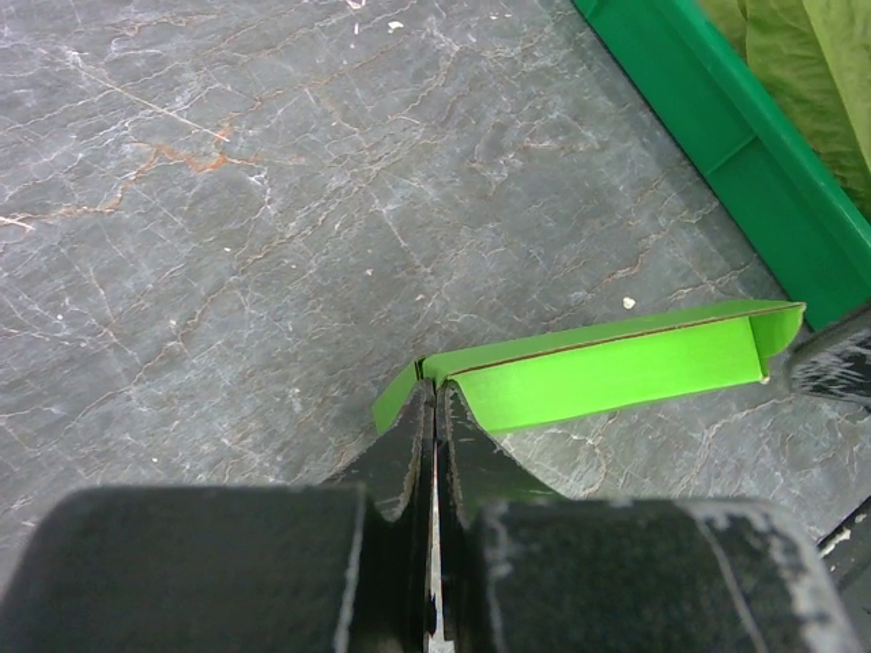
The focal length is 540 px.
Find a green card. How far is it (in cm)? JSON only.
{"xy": [564, 374], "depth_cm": 16.2}
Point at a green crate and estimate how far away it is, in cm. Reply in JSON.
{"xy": [764, 170], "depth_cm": 28.1}
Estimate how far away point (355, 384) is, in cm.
23.0
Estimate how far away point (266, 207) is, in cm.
24.5
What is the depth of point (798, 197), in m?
0.27
